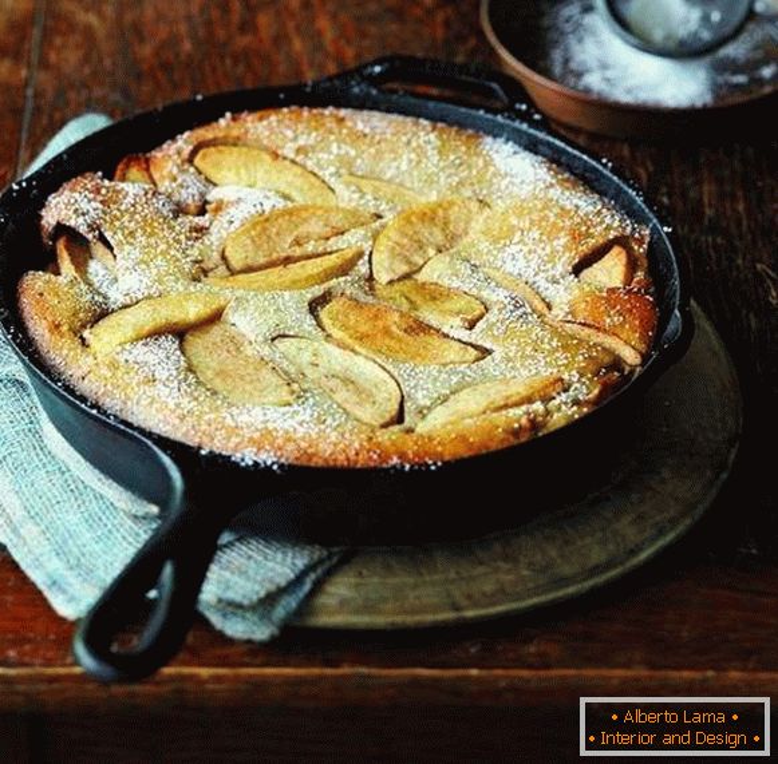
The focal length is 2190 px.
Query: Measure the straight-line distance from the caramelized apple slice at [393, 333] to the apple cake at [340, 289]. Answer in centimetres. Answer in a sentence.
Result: The distance from the caramelized apple slice at [393, 333] to the apple cake at [340, 289] is 3.6 cm.
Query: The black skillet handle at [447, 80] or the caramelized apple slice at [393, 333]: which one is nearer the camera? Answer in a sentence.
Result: Of the black skillet handle at [447, 80] and the caramelized apple slice at [393, 333], the one in front from the camera's view is the caramelized apple slice.
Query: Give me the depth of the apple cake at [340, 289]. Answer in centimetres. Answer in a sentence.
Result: Seen from the camera, the apple cake at [340, 289] lies at a depth of 86.5 cm.
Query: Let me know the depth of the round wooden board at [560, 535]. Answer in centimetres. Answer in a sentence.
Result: From where the picture was taken, the round wooden board at [560, 535] is about 82.3 cm away.
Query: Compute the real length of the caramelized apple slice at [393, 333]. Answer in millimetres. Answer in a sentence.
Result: The actual length of the caramelized apple slice at [393, 333] is close to 64 mm.
